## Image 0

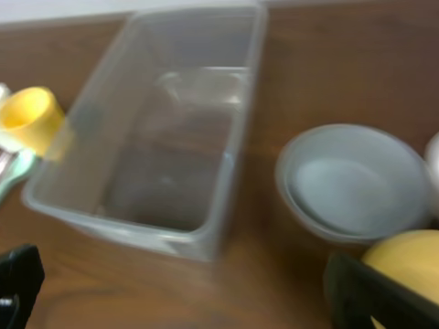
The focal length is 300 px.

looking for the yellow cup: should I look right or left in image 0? Left.
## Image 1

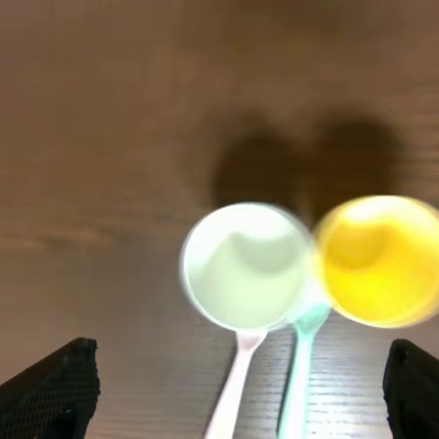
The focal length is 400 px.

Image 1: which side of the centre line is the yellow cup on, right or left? Right.
